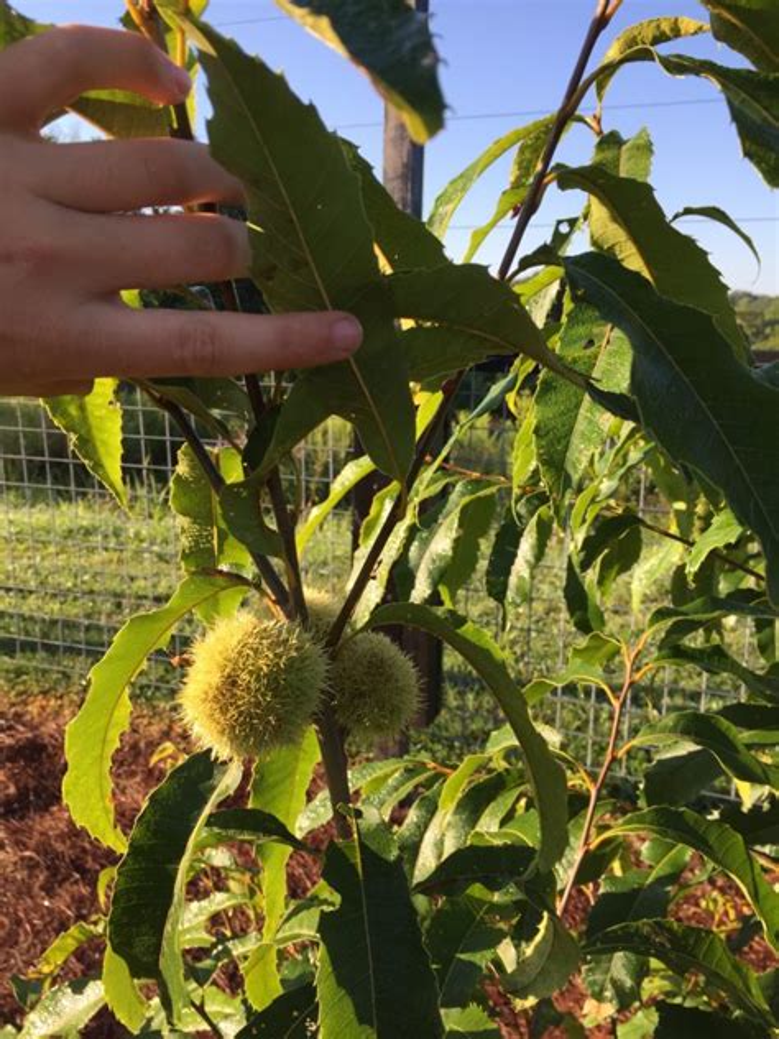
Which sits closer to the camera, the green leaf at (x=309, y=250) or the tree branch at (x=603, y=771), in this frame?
the green leaf

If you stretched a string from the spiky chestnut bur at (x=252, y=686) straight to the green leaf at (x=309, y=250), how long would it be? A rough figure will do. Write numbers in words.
sixteen centimetres

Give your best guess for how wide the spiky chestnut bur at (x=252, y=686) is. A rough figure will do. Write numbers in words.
five centimetres

